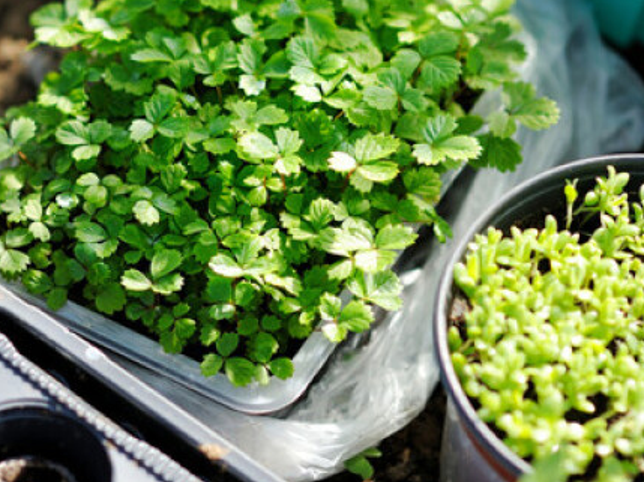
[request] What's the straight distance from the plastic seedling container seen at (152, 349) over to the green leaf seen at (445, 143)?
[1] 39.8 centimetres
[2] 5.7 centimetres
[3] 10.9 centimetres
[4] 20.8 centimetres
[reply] 3
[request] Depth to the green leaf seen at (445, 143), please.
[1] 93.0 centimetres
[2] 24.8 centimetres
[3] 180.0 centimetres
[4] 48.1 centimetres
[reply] 4
